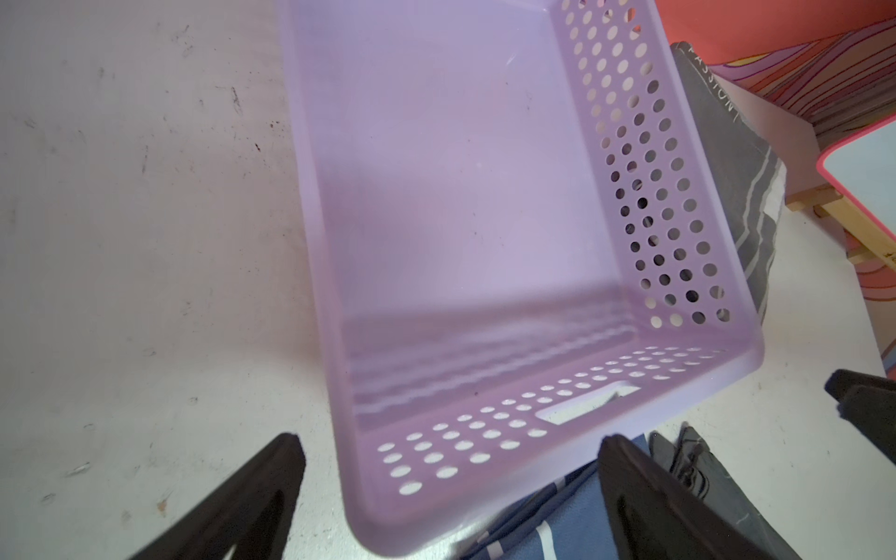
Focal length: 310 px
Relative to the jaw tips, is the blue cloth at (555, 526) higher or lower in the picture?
The blue cloth at (555, 526) is lower in the picture.
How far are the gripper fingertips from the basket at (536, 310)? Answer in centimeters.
About 15.5 centimetres.
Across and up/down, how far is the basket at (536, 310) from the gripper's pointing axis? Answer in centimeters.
Move 6.6 centimetres to the right and 3.9 centimetres down.
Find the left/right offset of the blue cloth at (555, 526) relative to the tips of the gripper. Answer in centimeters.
From here, 6.8 centimetres to the right.
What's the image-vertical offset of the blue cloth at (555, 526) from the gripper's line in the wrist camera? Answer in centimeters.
13.5 centimetres down in the tool frame.
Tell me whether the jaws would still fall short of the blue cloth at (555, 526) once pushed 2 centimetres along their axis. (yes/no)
yes
